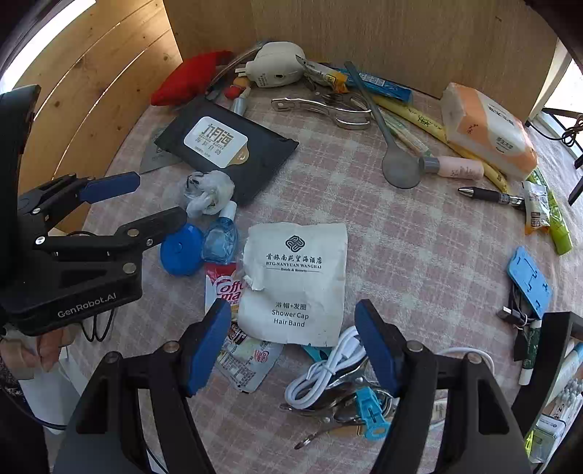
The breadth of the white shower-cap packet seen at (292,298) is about 7.4 centimeters.
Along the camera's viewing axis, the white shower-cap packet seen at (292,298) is 16.0 centimeters out.
